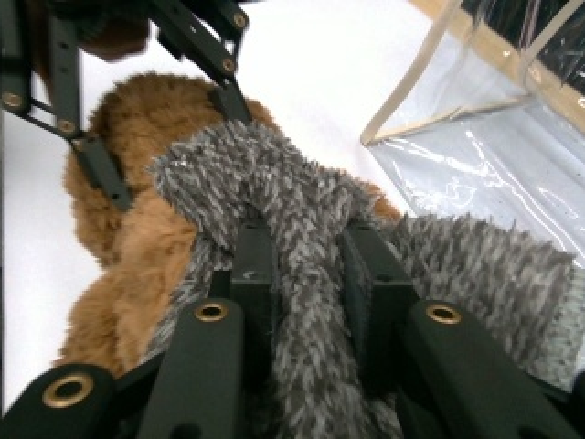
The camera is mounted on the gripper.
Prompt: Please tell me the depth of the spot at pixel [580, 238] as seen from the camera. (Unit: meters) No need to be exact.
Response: 0.32 meters.

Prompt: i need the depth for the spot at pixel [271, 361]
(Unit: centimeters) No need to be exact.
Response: 8 centimeters.

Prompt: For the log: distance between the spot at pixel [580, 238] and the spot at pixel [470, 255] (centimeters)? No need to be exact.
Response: 28 centimeters.

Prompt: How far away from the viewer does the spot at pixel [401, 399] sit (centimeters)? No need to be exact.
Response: 7 centimeters.

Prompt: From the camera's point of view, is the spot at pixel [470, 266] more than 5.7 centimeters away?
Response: Yes.

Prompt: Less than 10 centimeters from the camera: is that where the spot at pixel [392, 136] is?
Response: No.

